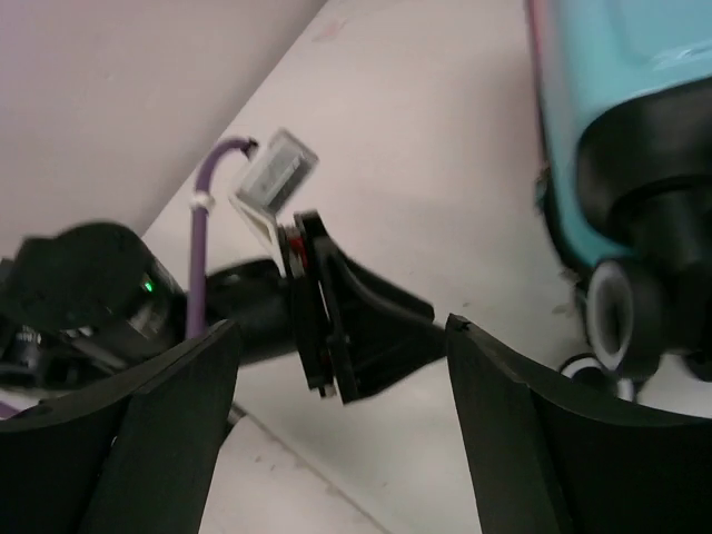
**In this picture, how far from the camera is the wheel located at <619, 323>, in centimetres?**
18.6 centimeters

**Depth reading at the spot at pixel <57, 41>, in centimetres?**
56.3 centimeters

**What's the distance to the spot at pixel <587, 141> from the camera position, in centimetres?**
20.3 centimeters

